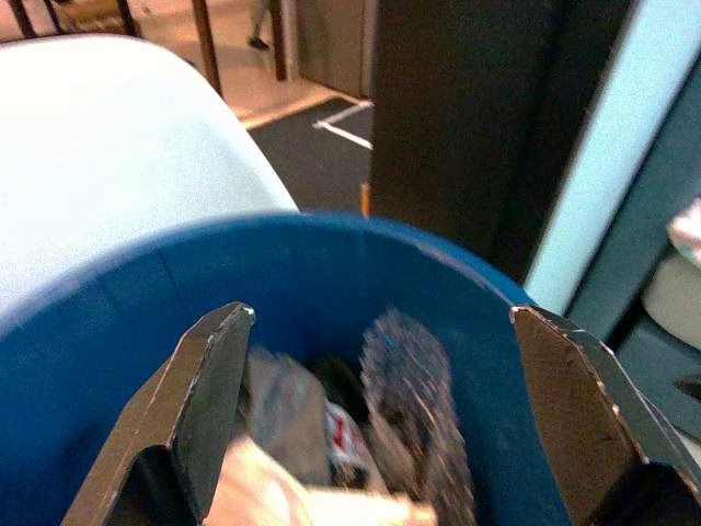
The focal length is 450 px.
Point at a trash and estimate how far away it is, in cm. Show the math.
Location: (405, 373)
Endpoints: (367, 429), (456, 412)
Apparent size = √((456 - 367)² + (429 - 412)²) = 91 px
Real size ≈ 5.8 cm
Depth = focal length × real size / apparent size = 450 × 5.8 / 91 = 28.7 cm
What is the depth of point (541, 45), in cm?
30.4
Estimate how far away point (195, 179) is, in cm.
34.5
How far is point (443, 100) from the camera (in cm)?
38.3
